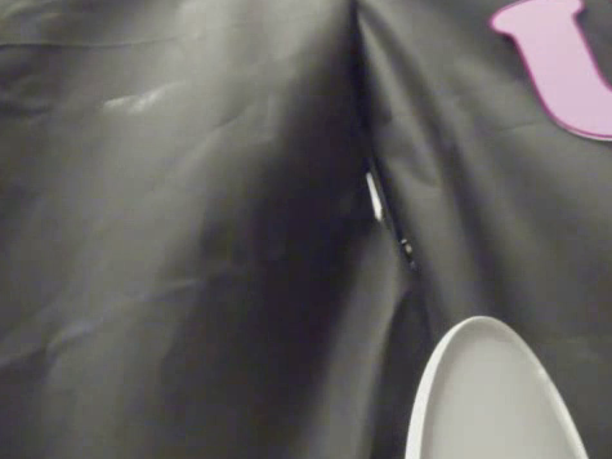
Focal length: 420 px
**Question:** Please report the distance between the lens and the black cloth wall at pixel x=102, y=253.
**Answer:** 31.2 cm.

**Question:** Please report the distance between the lens and pixel x=143, y=97.
**Answer:** 39.6 cm.

**Question:** Please report the distance between the lens and pixel x=503, y=201.
**Answer:** 51.2 cm.

**Question:** Please report the distance between the lens and pixel x=317, y=65.
**Answer:** 54.0 cm.

**Question:** Please report the distance between the lens and pixel x=197, y=232.
**Answer:** 35.4 cm.

